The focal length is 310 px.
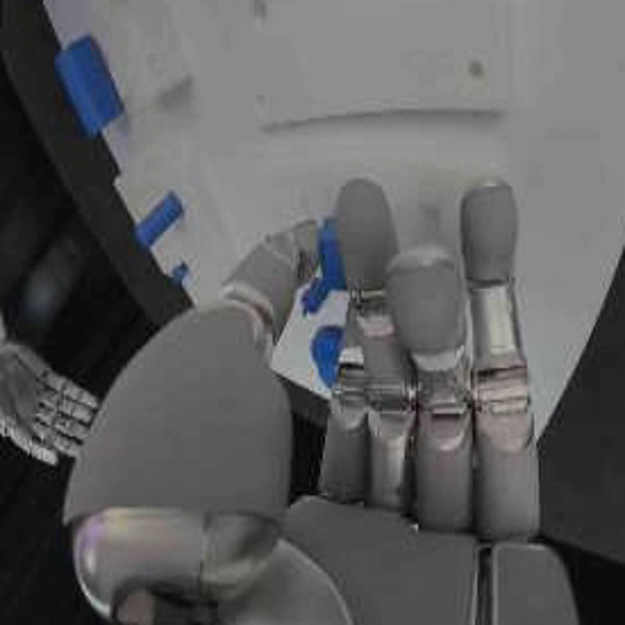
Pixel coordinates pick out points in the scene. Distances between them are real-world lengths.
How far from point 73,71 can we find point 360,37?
207 mm

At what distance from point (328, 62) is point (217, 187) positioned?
11.7 cm

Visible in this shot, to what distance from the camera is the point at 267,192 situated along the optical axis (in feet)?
0.566

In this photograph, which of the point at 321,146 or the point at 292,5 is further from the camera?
the point at 321,146

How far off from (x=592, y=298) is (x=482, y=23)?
99 millimetres

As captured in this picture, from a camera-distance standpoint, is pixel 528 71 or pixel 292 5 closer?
pixel 528 71

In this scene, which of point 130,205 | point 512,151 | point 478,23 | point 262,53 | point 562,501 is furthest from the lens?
point 130,205

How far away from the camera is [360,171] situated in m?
0.128

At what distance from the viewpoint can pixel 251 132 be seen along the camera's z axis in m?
0.152

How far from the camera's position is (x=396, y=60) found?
0.088 m

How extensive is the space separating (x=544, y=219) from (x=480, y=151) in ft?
0.108

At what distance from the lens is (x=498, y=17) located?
64 mm

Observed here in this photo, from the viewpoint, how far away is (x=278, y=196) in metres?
0.168

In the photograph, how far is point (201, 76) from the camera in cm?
14.4

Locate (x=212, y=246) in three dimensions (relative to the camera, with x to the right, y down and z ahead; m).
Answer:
(-0.077, -0.041, 0.228)

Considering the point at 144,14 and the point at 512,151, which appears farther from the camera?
the point at 144,14

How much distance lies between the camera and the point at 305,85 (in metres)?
0.112

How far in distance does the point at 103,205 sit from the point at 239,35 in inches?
14.69

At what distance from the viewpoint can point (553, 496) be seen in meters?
0.202

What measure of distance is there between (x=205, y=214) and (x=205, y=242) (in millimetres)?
26

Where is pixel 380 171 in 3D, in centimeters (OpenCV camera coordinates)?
(2.8, -4.7, 12.2)

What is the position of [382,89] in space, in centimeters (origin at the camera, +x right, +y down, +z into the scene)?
(2.5, -6.3, 9.7)

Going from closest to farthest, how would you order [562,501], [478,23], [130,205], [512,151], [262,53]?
1. [478,23]
2. [512,151]
3. [262,53]
4. [562,501]
5. [130,205]
